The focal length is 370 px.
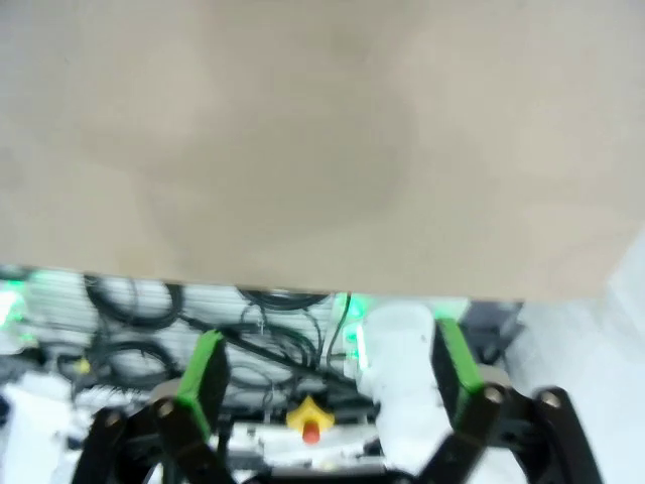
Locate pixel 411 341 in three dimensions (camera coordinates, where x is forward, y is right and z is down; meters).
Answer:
(0.552, 0.140, 0.142)

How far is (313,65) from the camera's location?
22.9 cm

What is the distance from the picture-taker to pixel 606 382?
3.635 ft

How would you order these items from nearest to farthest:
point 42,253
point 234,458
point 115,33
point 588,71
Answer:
point 115,33
point 588,71
point 42,253
point 234,458

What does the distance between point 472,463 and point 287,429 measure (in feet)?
2.67

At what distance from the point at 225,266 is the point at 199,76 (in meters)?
0.18

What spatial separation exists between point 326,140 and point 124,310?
51.1 cm

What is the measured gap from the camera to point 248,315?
1.976 feet

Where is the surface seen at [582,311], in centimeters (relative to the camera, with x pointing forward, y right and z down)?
(130.9, 114.3, 26.4)

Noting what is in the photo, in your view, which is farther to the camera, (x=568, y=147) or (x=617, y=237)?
(x=617, y=237)

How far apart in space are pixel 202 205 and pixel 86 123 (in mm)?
124

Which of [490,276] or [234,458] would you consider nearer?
[490,276]

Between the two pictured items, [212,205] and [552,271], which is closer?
[212,205]

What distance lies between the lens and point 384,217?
31.6 centimetres

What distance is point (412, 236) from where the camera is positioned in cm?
33.1

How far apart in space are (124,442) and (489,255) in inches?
14.09

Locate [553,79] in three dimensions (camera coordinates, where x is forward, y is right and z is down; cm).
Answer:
(23.2, 18.9, -14.0)

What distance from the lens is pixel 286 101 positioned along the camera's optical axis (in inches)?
9.66

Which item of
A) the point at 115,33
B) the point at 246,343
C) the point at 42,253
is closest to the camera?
the point at 115,33

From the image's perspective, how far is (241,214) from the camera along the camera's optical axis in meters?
0.31

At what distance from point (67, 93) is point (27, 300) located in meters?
0.55

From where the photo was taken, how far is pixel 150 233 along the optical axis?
31.2 centimetres

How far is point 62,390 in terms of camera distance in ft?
2.41
